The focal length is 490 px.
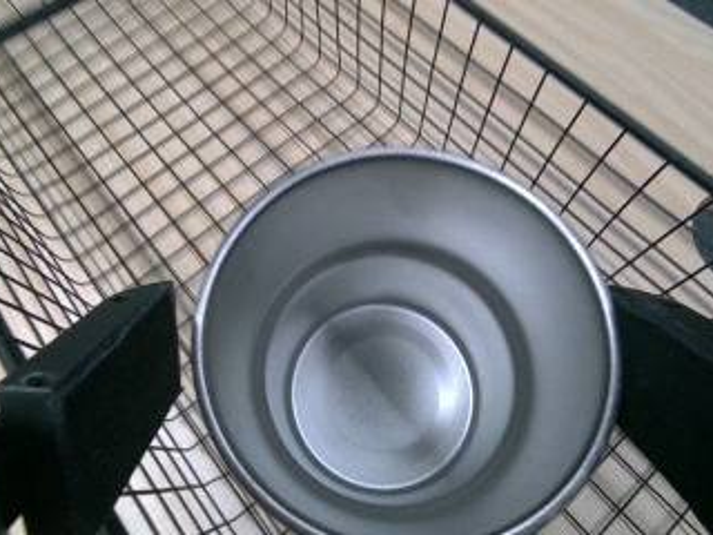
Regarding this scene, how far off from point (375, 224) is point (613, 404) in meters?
0.058

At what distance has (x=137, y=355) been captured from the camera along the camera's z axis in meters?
0.071

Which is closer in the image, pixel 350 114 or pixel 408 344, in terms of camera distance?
pixel 408 344

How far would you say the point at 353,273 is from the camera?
0.374 feet

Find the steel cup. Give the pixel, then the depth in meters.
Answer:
(404,339), 0.117 meters

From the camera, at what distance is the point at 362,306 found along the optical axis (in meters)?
0.117

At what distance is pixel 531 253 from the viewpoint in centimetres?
10.3

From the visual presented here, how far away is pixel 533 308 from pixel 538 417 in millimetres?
22

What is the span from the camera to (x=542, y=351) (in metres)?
0.102

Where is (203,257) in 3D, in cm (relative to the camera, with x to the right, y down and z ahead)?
(-6.0, -0.4, 18.9)

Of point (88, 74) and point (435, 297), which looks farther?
point (88, 74)

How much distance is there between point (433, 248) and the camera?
111mm

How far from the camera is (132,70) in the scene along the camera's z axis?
0.749 feet

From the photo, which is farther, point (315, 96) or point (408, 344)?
point (315, 96)

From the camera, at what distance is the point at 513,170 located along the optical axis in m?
0.209

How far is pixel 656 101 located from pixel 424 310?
18.2cm

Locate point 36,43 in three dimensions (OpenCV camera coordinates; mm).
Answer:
(-161, -113, 235)

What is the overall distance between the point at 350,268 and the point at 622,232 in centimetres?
13.7
